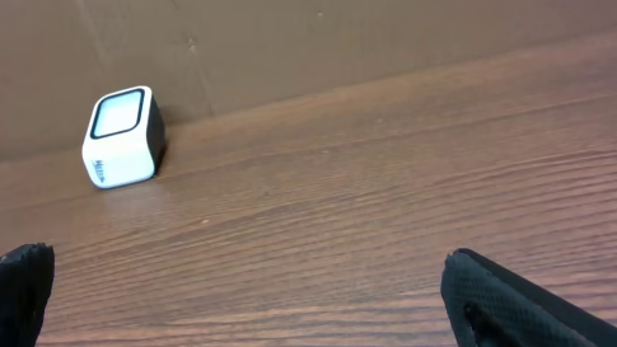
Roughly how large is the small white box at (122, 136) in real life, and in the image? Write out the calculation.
Actual size ~ 11.1 cm
Endpoints: (82, 146), (163, 128)
Apparent size = sqrt((163 - 82)**2 + (146 - 128)**2) = 83 px
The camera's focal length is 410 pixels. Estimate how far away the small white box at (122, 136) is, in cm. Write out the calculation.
Depth = focal length * actual size / apparent size = 410 * 11.1 / 83 = 54.8 cm
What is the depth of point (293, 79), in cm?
63.1
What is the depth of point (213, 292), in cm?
34.1
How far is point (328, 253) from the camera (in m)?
0.343
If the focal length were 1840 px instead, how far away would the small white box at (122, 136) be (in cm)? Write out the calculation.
Depth = focal length * actual size / apparent size = 1840 * 11.1 / 83 = 246.1 cm
